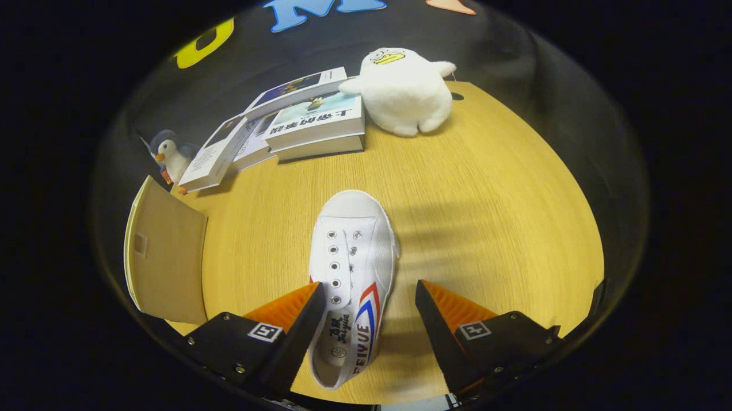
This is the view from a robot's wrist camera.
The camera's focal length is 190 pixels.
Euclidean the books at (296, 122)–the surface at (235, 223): 22.2cm
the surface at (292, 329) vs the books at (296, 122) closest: the surface at (292, 329)
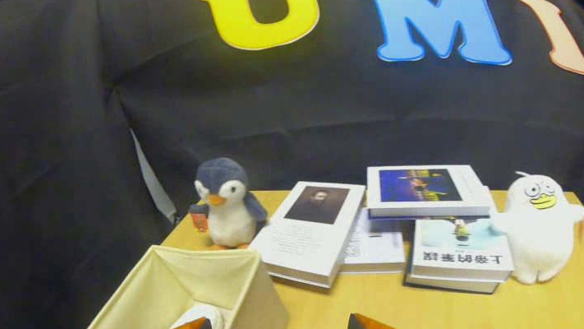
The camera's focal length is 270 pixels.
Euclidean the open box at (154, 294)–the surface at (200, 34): 81.1cm
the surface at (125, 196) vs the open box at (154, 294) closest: the open box at (154, 294)
